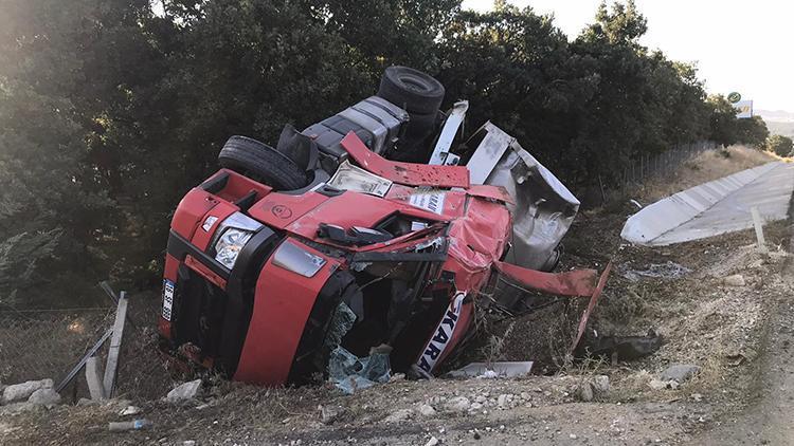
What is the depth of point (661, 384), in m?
3.50
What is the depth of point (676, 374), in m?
3.72
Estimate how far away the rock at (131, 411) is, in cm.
372.9
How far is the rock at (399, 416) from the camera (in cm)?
331.8
